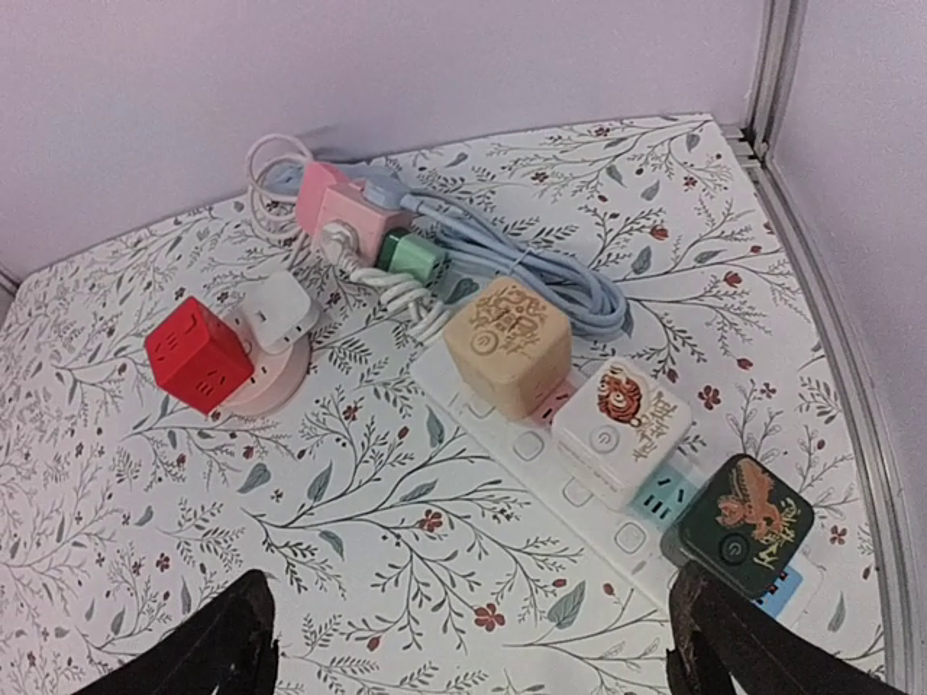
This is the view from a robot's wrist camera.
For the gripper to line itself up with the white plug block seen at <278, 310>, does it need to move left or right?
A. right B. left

B

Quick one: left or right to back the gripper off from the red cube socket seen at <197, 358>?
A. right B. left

A

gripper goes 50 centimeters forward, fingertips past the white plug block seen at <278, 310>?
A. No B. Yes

B

